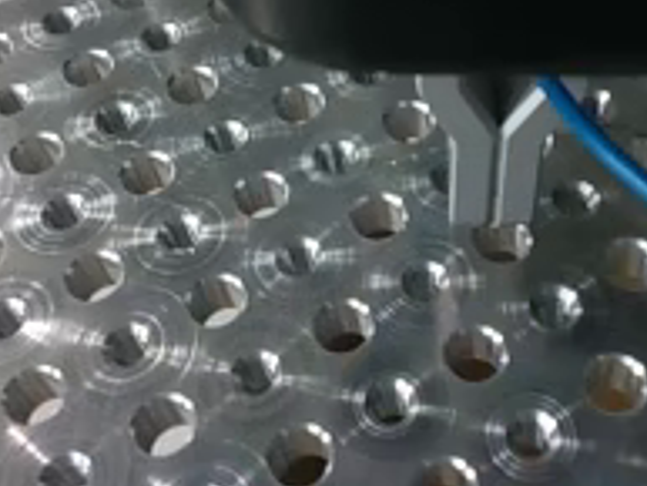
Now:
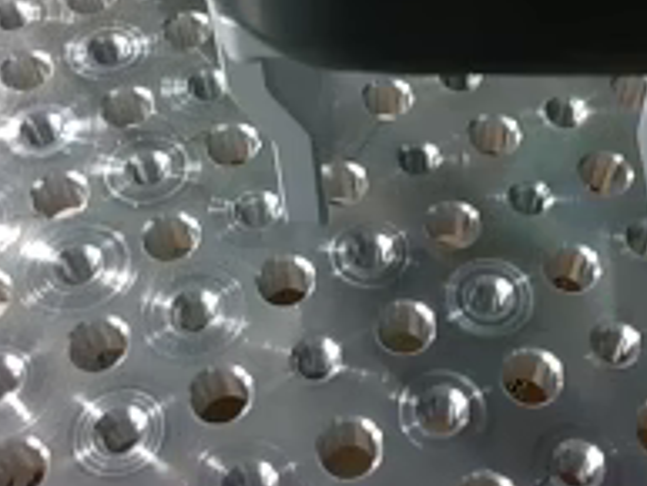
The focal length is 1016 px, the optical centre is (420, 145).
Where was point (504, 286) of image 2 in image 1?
out of view
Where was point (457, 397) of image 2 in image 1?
out of view
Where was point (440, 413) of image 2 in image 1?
out of view
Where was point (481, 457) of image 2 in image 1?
out of view
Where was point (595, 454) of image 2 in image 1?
out of view
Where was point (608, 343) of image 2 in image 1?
out of view
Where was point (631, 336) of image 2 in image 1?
out of view
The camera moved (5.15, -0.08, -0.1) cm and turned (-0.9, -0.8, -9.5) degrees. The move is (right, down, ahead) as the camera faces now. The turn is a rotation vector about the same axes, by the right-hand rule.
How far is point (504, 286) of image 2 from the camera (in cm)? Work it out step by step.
Same point in image 1: out of view, so can't triangulate
Depth ≈ 15.8 cm
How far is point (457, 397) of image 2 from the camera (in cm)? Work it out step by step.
Same point in image 1: out of view, so can't triangulate
Depth ≈ 14.7 cm
